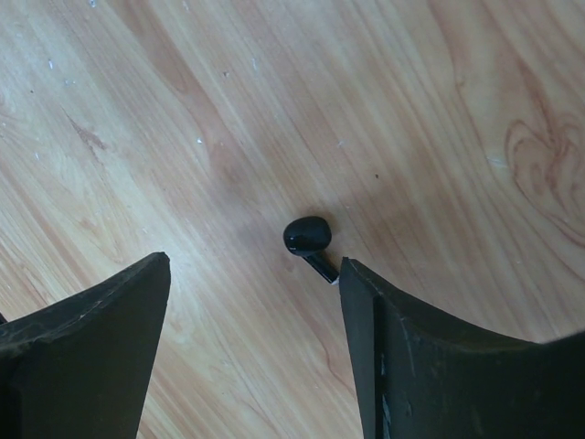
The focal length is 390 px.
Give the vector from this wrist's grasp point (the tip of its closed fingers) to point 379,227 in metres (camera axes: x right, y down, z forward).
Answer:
(0.048, -0.014, 0.001)

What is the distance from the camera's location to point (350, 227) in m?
0.154

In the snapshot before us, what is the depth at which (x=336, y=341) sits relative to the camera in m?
0.182

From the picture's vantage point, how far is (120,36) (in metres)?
0.154

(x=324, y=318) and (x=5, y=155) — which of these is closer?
(x=324, y=318)

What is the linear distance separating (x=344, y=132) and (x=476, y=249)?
0.062m

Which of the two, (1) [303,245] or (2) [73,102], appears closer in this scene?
(1) [303,245]

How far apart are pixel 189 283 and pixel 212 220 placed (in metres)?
0.044

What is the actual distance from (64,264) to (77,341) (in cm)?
18.7

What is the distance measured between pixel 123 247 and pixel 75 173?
0.046m

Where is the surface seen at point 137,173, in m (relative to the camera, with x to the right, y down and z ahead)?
(-0.073, -0.022, 0.181)

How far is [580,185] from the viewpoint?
0.121 m

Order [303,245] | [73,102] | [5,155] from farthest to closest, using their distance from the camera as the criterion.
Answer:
[5,155], [73,102], [303,245]

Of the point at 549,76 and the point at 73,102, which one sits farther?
the point at 73,102

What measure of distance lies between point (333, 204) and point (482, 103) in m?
0.060

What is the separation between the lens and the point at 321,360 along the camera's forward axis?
0.625ft

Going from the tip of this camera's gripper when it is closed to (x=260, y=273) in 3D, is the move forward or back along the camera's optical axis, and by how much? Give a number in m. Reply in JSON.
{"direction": "forward", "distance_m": 0.032}

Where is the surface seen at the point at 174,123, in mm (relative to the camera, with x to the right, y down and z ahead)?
(-50, -40, 162)

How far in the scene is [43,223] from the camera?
22.5 centimetres

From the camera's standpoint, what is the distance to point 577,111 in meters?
0.114

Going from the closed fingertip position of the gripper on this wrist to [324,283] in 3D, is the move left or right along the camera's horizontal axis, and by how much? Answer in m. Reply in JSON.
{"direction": "right", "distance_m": 0.029}

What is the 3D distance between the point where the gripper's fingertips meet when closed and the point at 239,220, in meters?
0.030

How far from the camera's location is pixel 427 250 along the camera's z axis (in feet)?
0.483

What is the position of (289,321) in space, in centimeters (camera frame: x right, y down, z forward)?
(-0.2, 4.8, 18.7)

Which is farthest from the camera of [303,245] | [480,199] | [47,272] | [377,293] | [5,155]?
[47,272]

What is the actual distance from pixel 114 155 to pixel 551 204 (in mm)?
177

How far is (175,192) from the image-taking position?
178 mm
